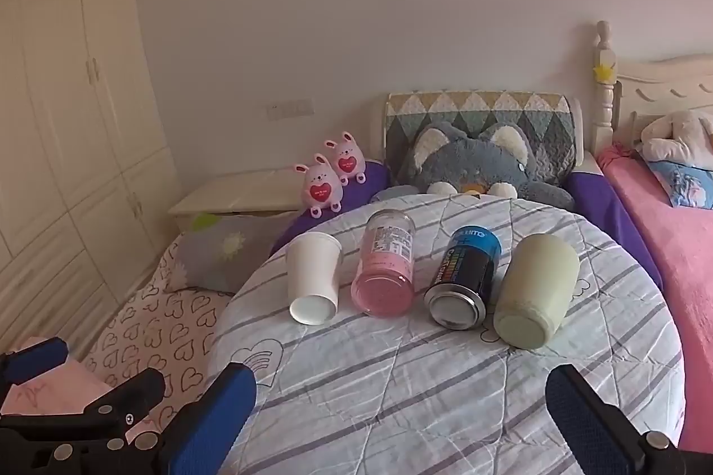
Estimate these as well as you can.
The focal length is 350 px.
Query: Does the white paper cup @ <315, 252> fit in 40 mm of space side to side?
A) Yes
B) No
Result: B
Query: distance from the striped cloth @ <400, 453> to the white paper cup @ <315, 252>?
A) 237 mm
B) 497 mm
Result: A
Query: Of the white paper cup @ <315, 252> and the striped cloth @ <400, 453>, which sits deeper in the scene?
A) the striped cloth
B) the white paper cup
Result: B
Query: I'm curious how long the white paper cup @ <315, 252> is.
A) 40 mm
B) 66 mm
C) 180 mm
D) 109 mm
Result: D
